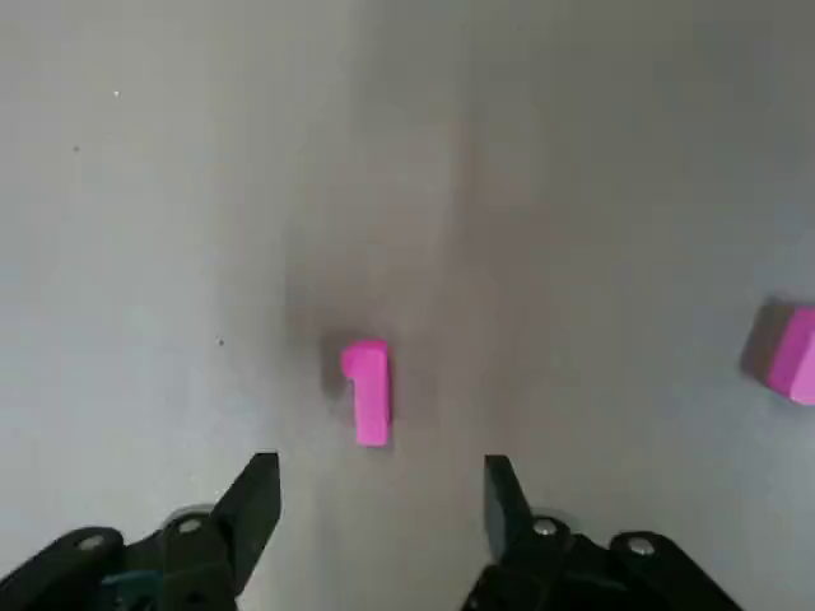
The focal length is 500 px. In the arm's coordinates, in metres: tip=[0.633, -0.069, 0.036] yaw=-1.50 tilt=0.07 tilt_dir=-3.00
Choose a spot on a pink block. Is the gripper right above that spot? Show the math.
Pink block: pixel (791, 378)
Spot straight below the gripper: (388, 434)
Error right in the picture ≈ 0.143 m
Error up in the picture ≈ 0.023 m
Picture right, in the arm's axes = (cos(yaw), sin(yaw)) = (cos(-1.50), sin(-1.50)) = (0.071, -0.997)
Picture up, in the arm's axes = (-sin(yaw), cos(yaw)) = (0.997, 0.071)
Move = error right × picture right + error up × picture up = 0.143 × (0.071, -0.997) + 0.023 × (0.997, 0.071) = (0.033, -0.141) m
Target = tip + move = (0.633, -0.069) + (0.033, -0.141) = (0.666, -0.210) m
Length of the move = √(0.033² + (-0.141)²) = 0.145 m
Lined up (within 0.02 m)? 0.145 ≥ 0.02, so no
